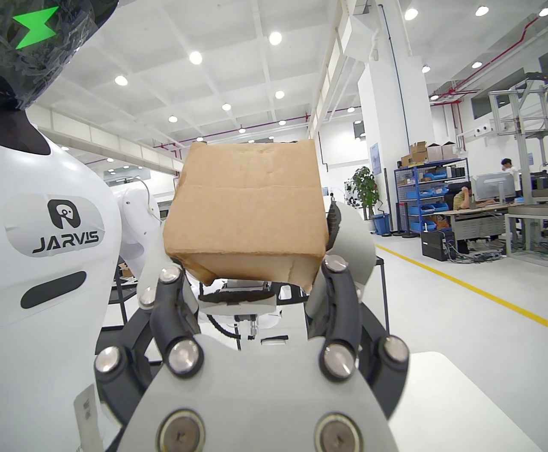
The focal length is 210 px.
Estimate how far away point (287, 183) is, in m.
0.115
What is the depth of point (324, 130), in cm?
684.0
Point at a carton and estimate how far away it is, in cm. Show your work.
Location: (248, 214)
Opposite edges: (167, 218), (325, 215)
Size in pixels = sqrt((325 - 167)^2 + (218 - 215)^2) = 158 px
Real size ≈ 8.0 cm
Depth = focal length * real size / size in pixels = 210 * 8.0 / 158 = 10.6 cm
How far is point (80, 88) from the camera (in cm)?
382.8
